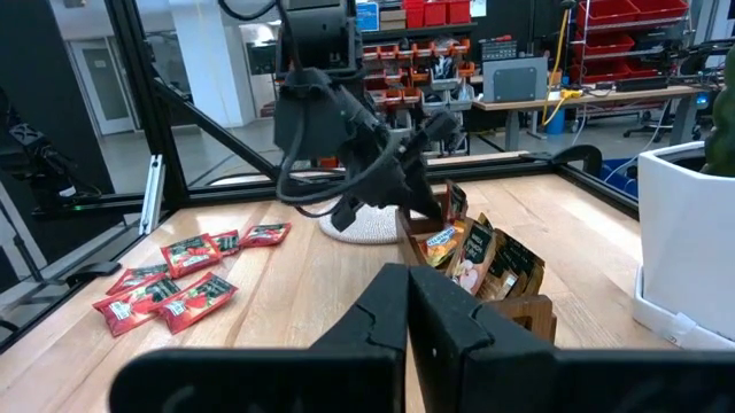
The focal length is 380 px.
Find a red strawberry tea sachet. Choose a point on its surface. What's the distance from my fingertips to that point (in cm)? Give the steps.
Where the fingertips would meet: pixel (405, 271), depth ≈ 10.9 cm
Red strawberry tea sachet: pixel (264, 235), depth ≈ 54.7 cm
Ahead = object depth - fingertip depth = 54.7 - 10.9 = 43.8 cm
Right of the fingertips ≈ -16.3 cm
Down from the fingertips ≈ 2.2 cm
Straight-line distance = √(ahead² + right² + down²) = √(43.8² + (-16.3)² + 2.2²) = 46.8 cm
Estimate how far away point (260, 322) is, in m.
0.369
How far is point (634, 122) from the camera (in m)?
3.870
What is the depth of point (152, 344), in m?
0.349
